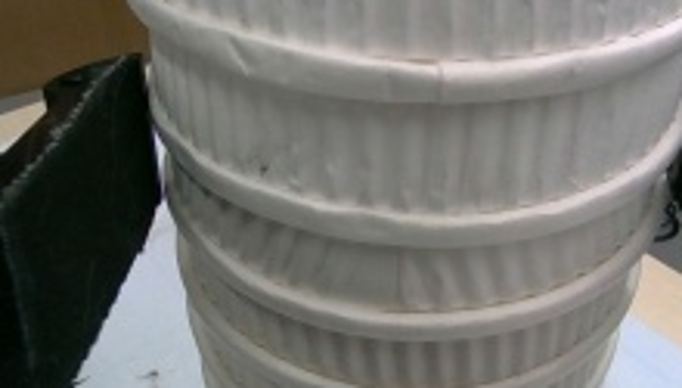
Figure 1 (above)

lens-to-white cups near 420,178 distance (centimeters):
6.8
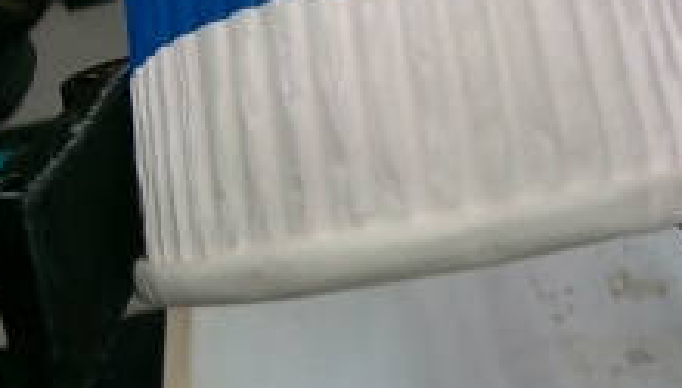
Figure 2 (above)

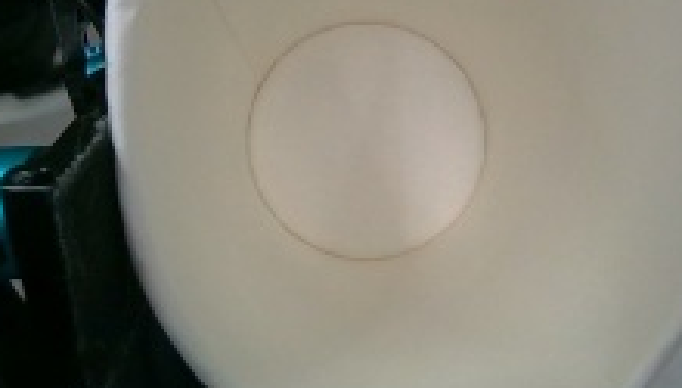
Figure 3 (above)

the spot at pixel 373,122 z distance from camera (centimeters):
13.1
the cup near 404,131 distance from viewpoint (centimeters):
13.1
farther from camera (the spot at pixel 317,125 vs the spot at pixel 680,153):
spot at pixel 317,125
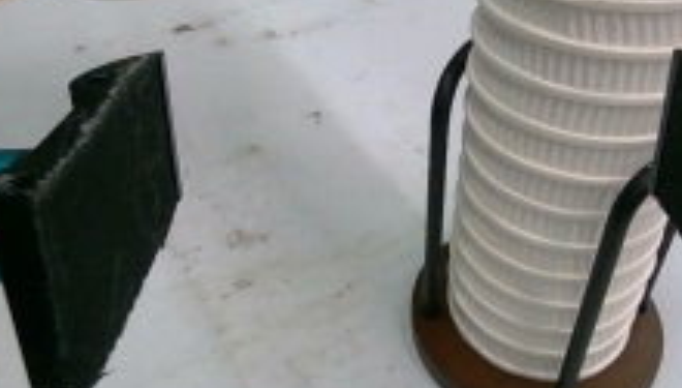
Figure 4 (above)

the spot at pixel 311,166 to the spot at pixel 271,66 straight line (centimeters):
12.2
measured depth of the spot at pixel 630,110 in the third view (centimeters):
9.2
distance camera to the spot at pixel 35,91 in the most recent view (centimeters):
46.8
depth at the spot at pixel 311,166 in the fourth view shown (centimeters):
39.7
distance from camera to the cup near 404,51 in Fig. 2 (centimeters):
6.6
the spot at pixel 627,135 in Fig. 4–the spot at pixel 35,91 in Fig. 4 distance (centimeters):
40.7
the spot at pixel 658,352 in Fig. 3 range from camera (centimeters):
8.3
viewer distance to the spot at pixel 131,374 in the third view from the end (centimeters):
38.2
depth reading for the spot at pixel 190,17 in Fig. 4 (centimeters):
55.2
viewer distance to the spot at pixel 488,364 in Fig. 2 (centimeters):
24.9
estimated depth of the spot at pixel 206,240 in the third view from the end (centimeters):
7.2
